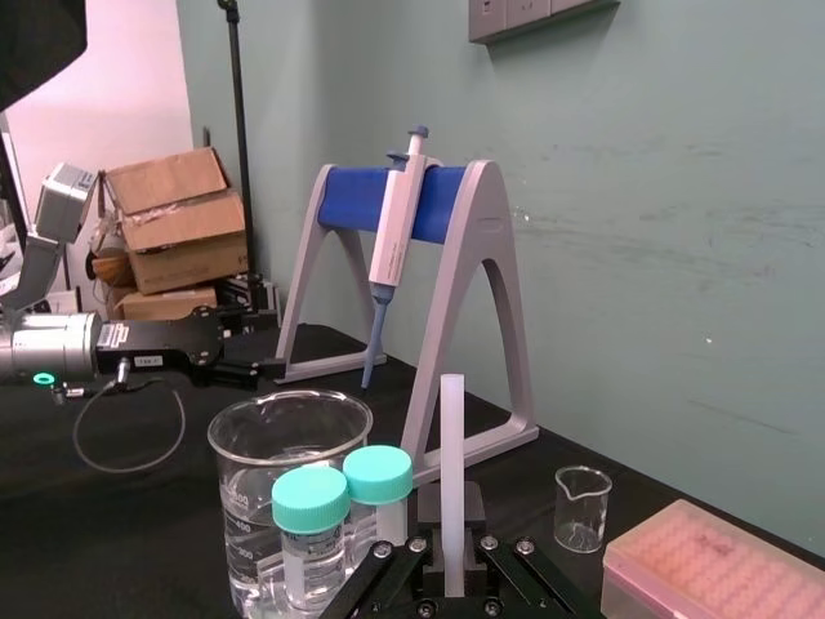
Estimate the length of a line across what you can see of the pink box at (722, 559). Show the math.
Physical size ~ 10.8 cm
Edge pixels: (603, 559), (799, 559)
Size in pixels = 799 - 603 = 196 px
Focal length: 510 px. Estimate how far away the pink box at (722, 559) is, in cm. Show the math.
Depth = focal length * physical size / size in pixels = 510 * 10.8 / 196 = 28.1 cm
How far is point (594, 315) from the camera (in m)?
0.779
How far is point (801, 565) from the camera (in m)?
0.281
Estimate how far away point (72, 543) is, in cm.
36.7
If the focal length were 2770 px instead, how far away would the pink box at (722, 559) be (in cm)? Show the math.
Depth = focal length * physical size / size in pixels = 2770 * 10.8 / 196 = 152.6 cm
